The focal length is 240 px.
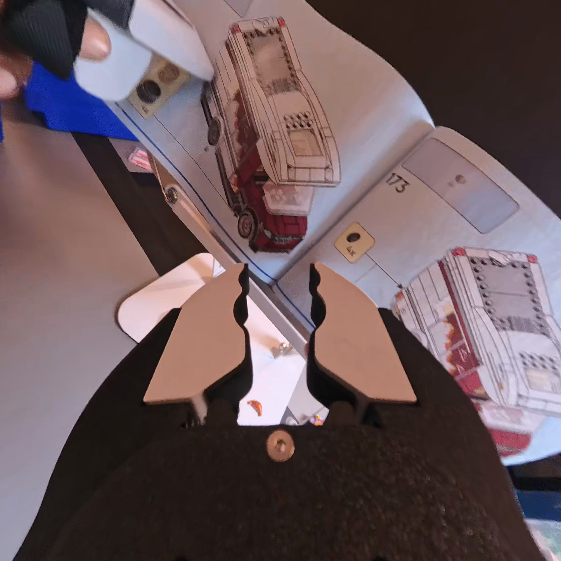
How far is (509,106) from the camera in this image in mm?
107

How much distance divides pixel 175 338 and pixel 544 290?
0.172 metres

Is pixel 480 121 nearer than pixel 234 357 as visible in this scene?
No

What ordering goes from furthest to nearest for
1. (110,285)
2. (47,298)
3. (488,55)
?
1. (110,285)
2. (47,298)
3. (488,55)

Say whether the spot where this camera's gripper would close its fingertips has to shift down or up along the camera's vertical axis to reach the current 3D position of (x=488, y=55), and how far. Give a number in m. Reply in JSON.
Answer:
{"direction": "up", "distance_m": 0.092}

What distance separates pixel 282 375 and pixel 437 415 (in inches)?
10.77

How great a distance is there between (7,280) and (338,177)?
0.311 meters

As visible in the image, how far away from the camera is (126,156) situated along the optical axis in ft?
1.290

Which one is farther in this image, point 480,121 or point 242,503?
point 480,121

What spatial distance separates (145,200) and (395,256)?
37.6 centimetres

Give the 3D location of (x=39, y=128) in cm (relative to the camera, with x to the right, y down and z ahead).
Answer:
(-34.2, -21.6, 33.4)

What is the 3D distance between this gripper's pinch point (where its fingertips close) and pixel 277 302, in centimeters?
3.0

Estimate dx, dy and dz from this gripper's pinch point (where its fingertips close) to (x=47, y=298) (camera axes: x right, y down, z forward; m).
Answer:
(-0.229, 0.026, 0.087)

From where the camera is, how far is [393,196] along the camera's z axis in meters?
0.124

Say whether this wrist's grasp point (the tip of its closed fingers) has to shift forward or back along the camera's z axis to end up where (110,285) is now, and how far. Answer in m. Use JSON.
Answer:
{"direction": "forward", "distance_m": 0.124}

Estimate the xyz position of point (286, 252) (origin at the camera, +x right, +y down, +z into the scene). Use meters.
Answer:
(0.004, -0.018, 0.154)

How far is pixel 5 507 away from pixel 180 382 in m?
0.217

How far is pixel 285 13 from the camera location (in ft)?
0.413

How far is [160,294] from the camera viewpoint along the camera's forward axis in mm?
288

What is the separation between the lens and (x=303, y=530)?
39mm

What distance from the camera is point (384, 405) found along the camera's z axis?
61 mm

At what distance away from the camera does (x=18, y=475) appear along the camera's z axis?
166 millimetres

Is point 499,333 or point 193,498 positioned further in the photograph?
point 499,333

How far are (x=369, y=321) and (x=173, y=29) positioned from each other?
0.559 feet

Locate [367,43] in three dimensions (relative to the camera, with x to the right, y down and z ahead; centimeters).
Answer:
(4.3, -11.9, 11.8)

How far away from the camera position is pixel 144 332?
10.08 inches

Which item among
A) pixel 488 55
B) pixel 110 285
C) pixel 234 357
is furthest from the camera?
pixel 110 285
